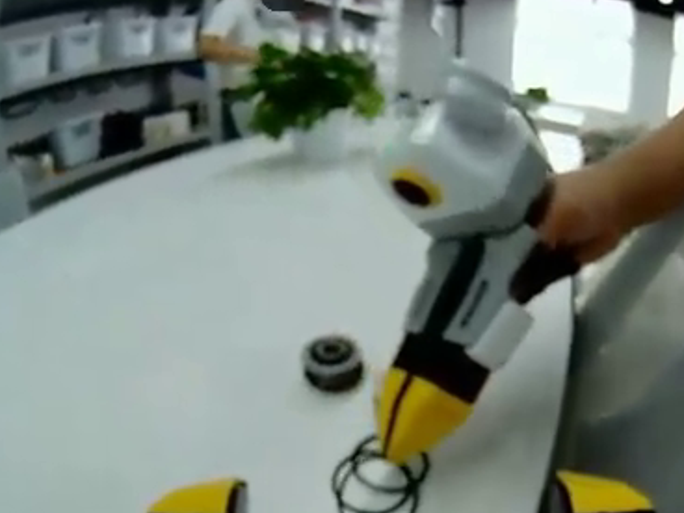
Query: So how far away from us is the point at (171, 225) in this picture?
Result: 0.593 m.
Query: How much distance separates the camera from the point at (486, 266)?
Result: 0.184 m.
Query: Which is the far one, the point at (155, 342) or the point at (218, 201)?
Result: The point at (218, 201).
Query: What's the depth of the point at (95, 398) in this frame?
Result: 0.253 m.
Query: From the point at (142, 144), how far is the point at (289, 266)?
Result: 2.224 m.
